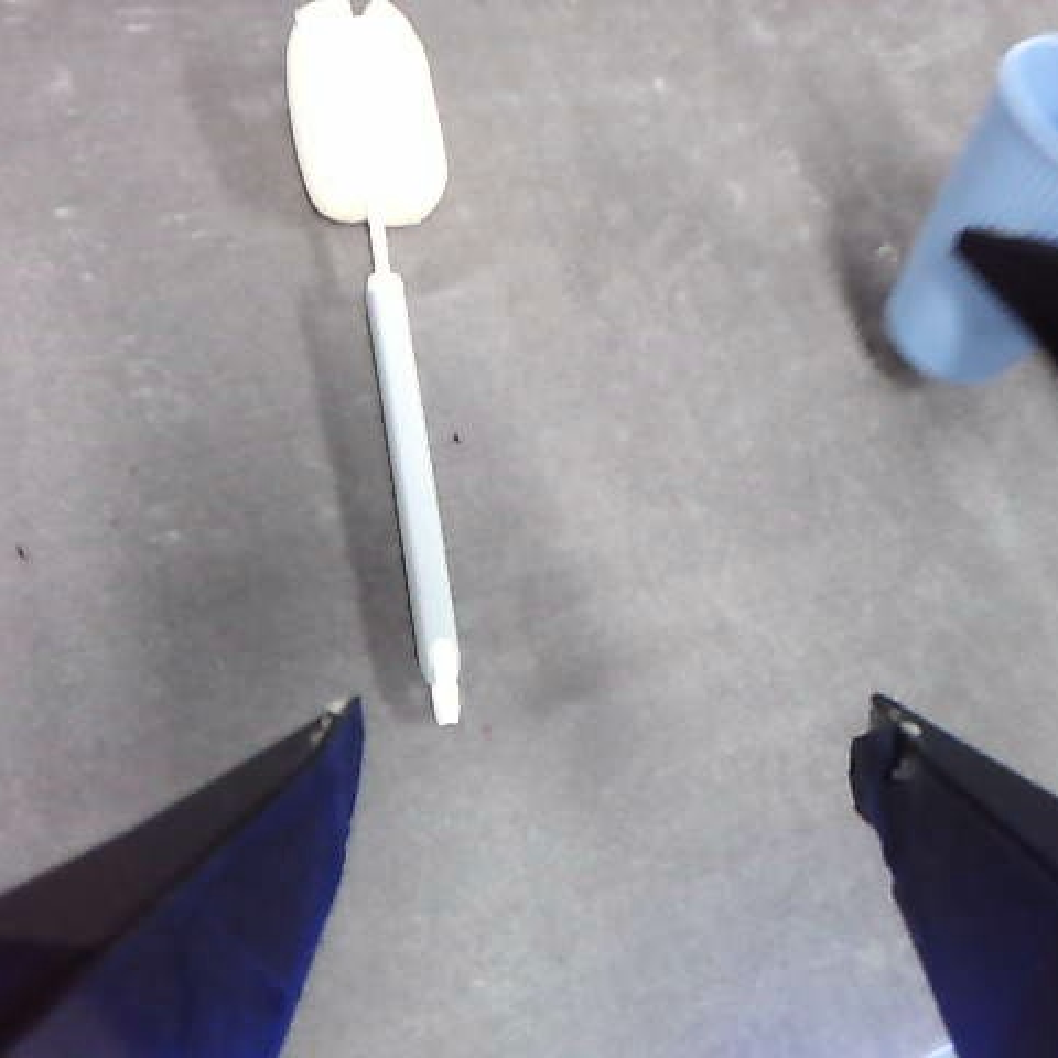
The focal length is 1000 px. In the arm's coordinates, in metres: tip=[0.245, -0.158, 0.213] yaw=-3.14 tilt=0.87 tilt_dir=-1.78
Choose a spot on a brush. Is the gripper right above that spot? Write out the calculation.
Brush: pixel (404, 472)
Where the gripper would land: (457, 919)
Gap right in the picture ≈ -0.030 m
Gap up in the picture ≈ 0.138 m
Picture right, in the arm's axes = (cos(yaw), sin(yaw)) = (cos(-3.14), sin(-3.14)) = (-1.000, -0.002)
Picture up, in the arm's axes = (-sin(yaw), cos(yaw)) = (0.002, -1.000)
Move = gap right · picture right + gap up · picture up = -0.030 · (-1.000, -0.002) + 0.138 · (0.002, -1.000) = (0.030, -0.138) m
Target = tip + move = (0.245, -0.158) + (0.030, -0.138) = (0.275, -0.296) m
Distance to move = √(0.030² + (-0.138)²) = 0.141 m
Lined up (within 0.02 m)? 0.141 ≥ 0.02, so no
